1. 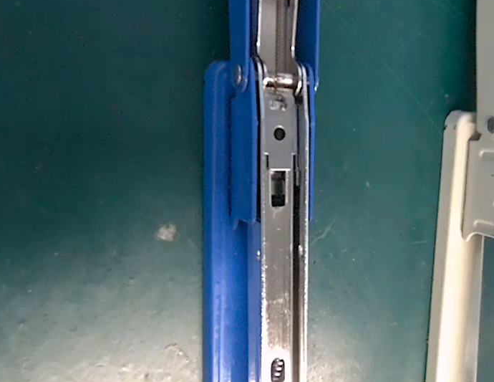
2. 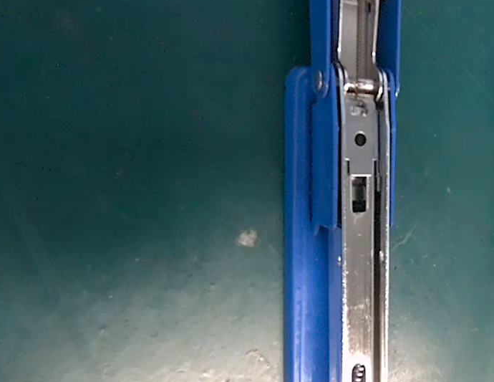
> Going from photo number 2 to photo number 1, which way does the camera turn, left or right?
Right
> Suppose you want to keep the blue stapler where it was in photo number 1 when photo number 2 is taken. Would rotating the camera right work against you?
No
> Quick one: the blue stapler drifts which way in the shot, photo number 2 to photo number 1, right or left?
Left
